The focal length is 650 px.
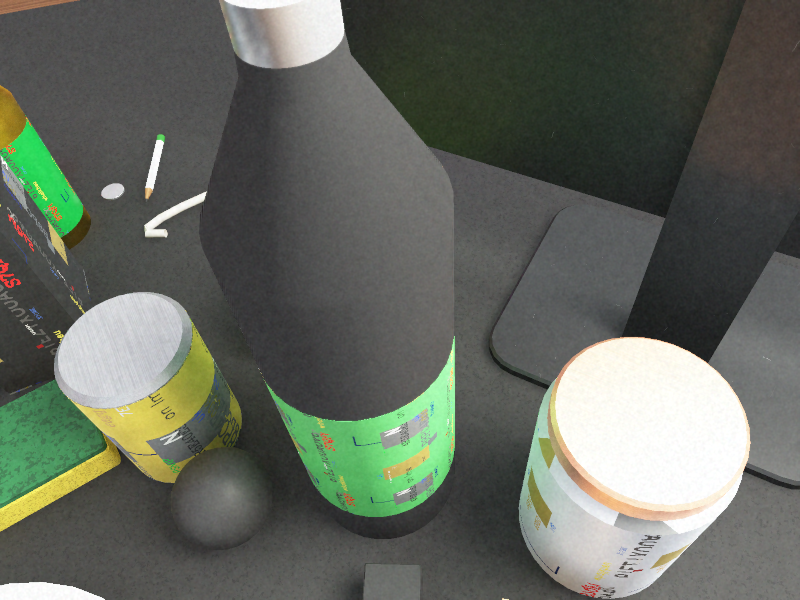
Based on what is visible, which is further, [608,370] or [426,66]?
[426,66]

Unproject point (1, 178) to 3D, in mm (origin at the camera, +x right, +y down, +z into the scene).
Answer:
(-253, -77, 410)

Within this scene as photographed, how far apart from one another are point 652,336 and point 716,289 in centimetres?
6.6

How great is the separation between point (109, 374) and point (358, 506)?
0.146 m

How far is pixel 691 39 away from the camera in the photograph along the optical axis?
0.299 meters

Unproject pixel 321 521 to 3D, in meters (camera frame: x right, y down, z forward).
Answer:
(-0.047, 0.134, 0.391)

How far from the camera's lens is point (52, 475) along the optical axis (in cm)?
39.1

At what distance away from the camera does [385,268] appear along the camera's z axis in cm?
19.6

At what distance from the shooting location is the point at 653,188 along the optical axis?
370 mm

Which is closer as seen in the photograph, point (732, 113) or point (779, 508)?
point (732, 113)

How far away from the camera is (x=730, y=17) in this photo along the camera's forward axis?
0.930ft

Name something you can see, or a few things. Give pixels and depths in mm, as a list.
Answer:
- coin (112,191): 580 mm
- pencil (154,166): 590 mm

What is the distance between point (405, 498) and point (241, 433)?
0.144 m

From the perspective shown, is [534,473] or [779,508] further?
[779,508]

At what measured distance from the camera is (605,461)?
260mm

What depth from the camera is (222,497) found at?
13.69 inches

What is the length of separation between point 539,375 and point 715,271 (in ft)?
0.417

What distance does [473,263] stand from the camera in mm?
504
